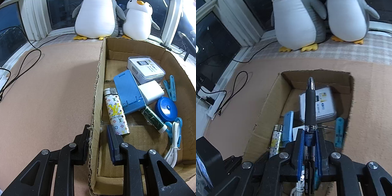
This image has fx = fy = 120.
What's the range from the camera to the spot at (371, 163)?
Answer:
5.8 cm
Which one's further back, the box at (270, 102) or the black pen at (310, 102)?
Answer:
The box
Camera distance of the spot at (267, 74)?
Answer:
40.5 cm
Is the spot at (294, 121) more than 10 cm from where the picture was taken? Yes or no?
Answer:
Yes
